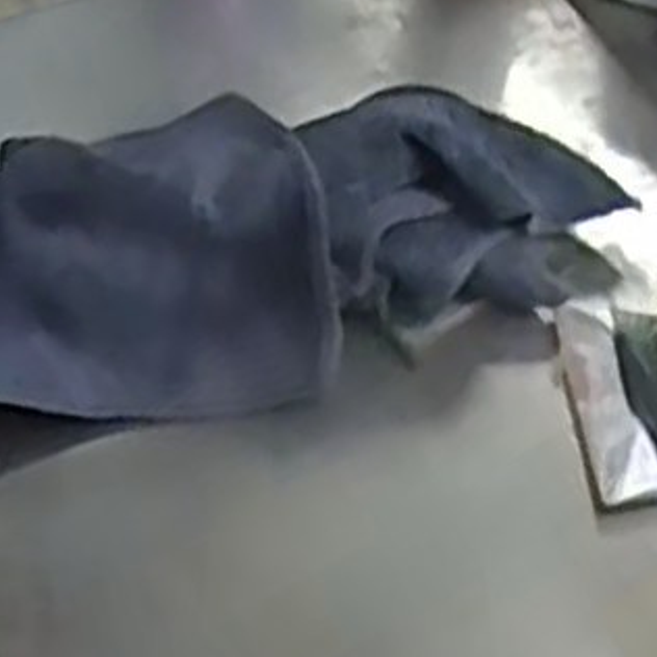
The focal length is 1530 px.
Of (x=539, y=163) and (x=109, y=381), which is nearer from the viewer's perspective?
(x=109, y=381)

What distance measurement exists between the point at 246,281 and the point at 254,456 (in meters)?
0.056

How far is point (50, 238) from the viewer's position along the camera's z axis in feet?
1.596

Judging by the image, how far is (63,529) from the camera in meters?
0.477

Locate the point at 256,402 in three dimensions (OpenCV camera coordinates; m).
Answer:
(-0.023, 0.024, 0.491)

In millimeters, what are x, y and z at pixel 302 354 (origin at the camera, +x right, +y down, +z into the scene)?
(-9, 8, 493)

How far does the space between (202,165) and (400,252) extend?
7.1cm

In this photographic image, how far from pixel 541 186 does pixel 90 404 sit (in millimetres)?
179

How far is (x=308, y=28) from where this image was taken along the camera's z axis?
2.225ft

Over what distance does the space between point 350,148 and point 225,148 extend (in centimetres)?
4.2

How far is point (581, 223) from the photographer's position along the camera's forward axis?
55.7 cm

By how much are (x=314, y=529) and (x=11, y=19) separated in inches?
11.29

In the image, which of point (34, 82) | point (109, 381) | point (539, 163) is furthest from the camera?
point (34, 82)

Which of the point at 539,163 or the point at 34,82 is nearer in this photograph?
the point at 539,163

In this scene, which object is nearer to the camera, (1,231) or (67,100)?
(1,231)

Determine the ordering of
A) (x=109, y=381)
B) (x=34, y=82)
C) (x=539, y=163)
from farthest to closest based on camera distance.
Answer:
(x=34, y=82) → (x=539, y=163) → (x=109, y=381)

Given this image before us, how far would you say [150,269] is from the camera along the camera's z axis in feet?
1.605

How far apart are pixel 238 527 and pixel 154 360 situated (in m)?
0.059

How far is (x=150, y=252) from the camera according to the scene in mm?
490

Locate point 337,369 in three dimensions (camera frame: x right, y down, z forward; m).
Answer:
(0.003, 0.013, 0.497)

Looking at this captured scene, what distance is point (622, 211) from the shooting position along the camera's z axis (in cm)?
55.9

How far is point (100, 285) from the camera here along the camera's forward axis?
48.7 cm

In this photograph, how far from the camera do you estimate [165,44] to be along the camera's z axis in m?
0.670
